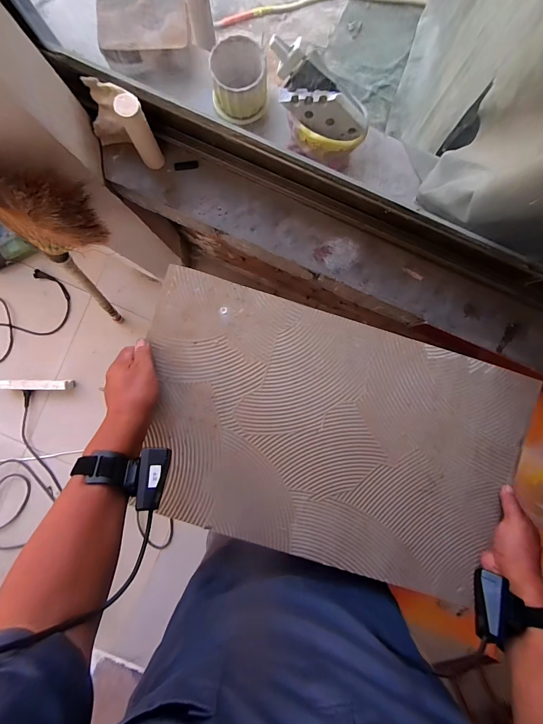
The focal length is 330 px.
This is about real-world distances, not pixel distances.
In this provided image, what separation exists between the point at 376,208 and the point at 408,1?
156.2 centimetres

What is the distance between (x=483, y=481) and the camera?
49.5 centimetres

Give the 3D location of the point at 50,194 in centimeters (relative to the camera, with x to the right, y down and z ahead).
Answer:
(-26.6, -20.3, 38.7)

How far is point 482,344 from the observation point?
0.564m

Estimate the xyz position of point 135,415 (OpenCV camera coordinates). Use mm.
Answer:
(-172, 67, 410)

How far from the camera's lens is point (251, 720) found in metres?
0.199

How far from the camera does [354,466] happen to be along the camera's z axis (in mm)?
498

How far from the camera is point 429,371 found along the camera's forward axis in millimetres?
495

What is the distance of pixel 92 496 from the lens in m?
0.345

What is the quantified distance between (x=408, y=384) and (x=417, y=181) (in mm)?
350

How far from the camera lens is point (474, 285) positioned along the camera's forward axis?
547mm

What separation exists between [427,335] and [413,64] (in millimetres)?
1400

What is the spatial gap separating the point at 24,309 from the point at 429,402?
4.360 ft

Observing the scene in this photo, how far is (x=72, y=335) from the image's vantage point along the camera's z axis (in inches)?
46.58

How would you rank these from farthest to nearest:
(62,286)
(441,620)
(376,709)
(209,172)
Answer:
(62,286) → (441,620) → (209,172) → (376,709)

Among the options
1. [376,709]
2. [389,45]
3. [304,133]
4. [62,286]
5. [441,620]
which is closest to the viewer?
[376,709]

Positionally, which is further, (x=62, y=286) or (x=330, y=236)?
(x=62, y=286)

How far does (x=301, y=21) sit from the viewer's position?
4.410 feet

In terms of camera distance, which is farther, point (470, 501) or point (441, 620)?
point (441, 620)

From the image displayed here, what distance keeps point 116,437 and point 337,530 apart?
1.130 feet

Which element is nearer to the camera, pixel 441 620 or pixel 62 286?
pixel 441 620

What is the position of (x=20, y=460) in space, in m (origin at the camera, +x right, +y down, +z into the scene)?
(-0.914, 0.359, 1.180)

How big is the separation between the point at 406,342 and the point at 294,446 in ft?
0.748
